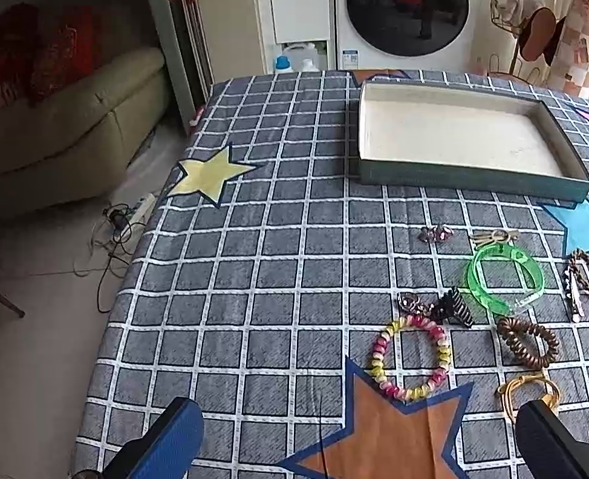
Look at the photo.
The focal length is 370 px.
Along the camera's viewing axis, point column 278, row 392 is 10.9 inches out.
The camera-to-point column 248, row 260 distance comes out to 14.6 inches.
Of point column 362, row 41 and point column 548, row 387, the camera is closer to point column 548, row 387.
